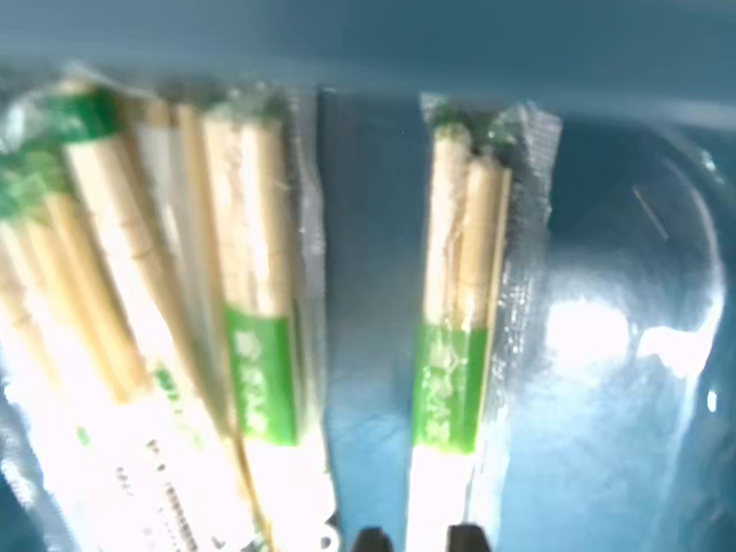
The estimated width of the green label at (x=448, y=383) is 0.5in.
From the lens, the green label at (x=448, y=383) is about 4.0in away.
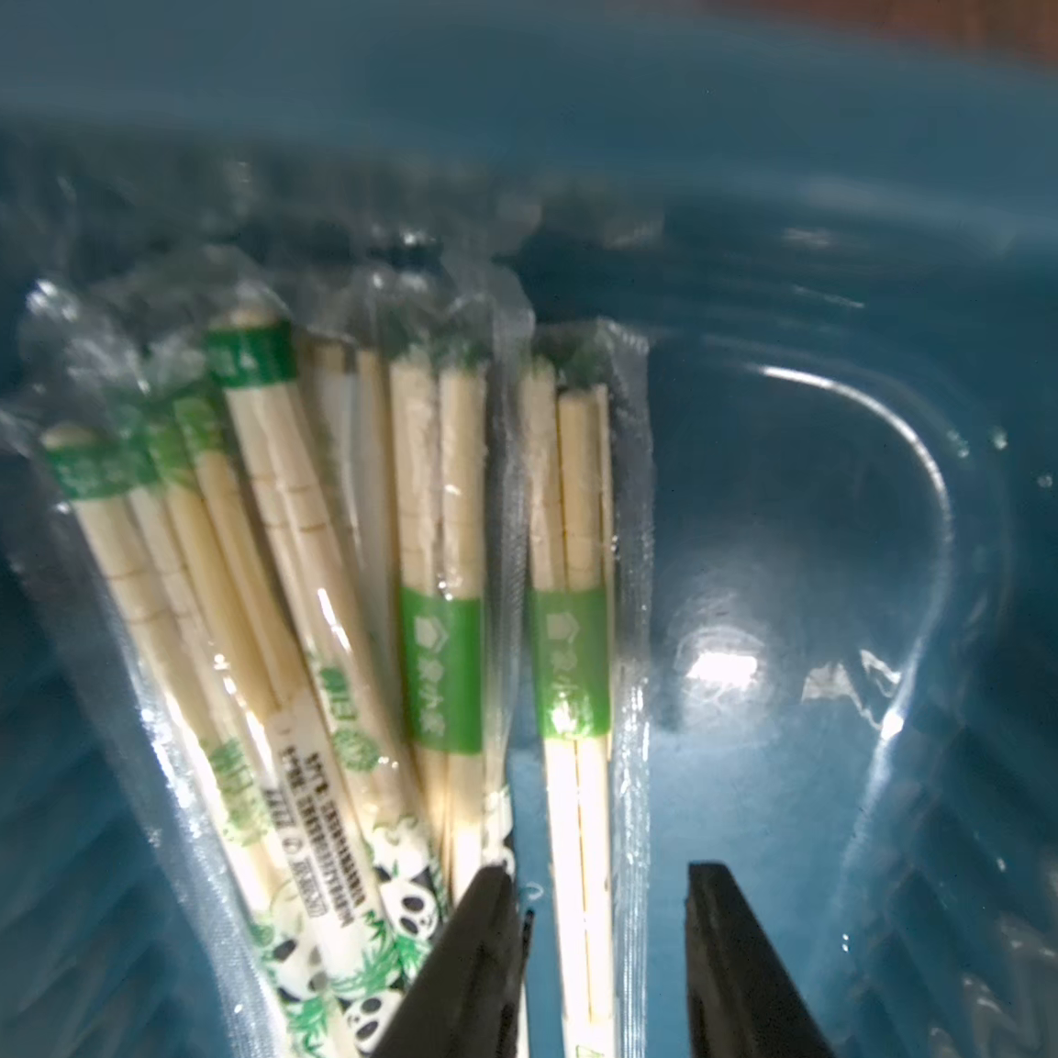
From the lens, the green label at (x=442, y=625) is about 3.5in away.
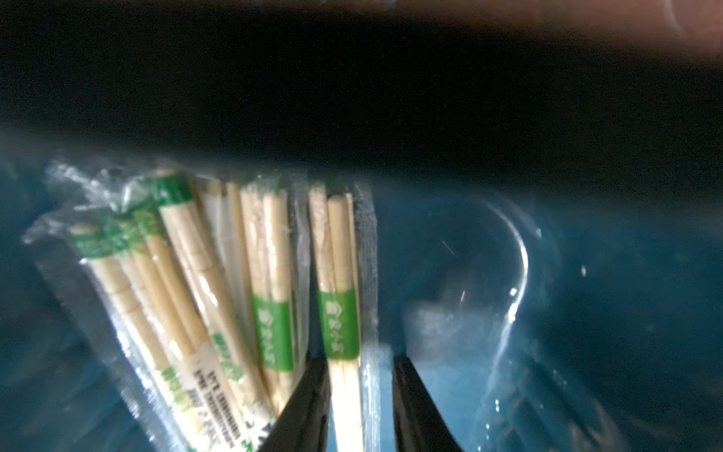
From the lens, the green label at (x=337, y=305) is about 3.2in away.
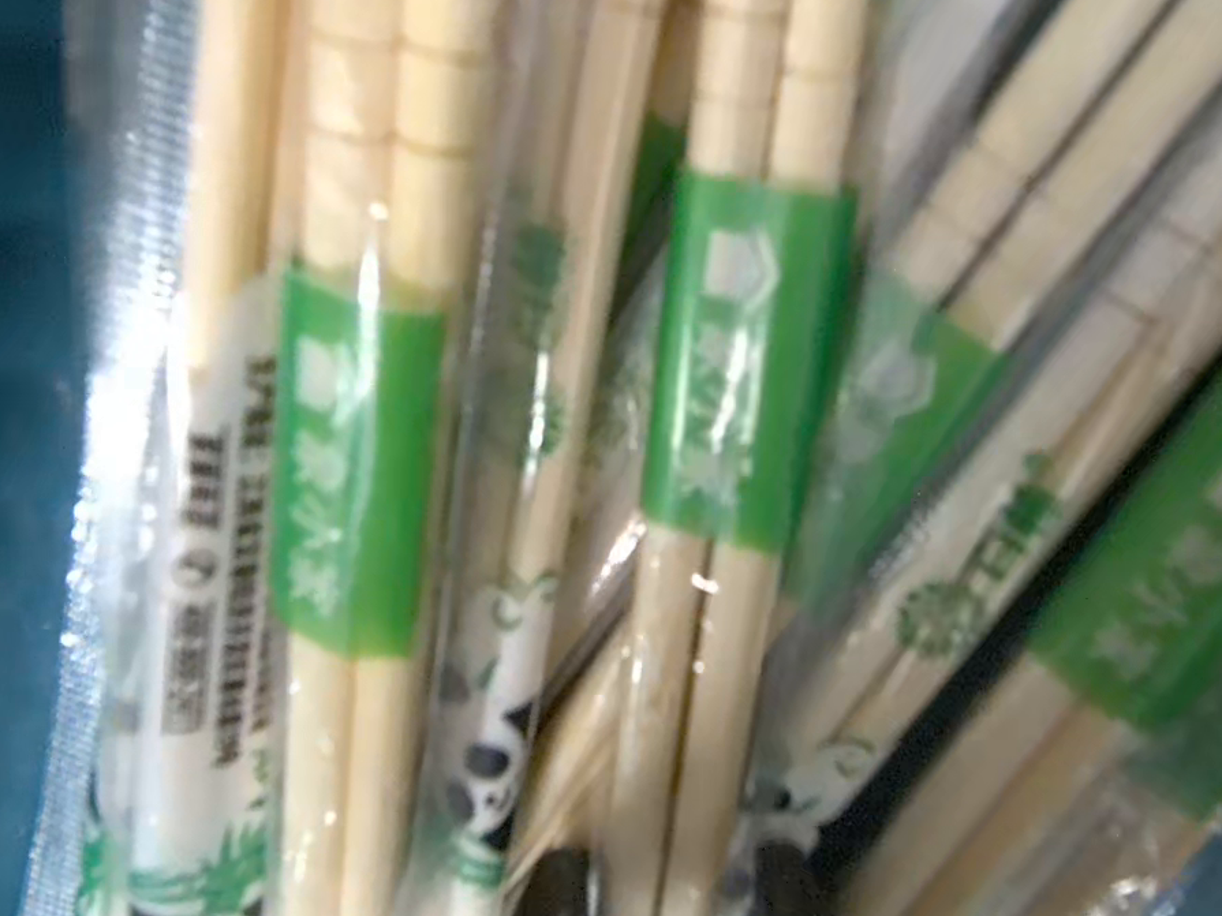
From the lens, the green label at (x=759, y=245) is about 2.6in away.
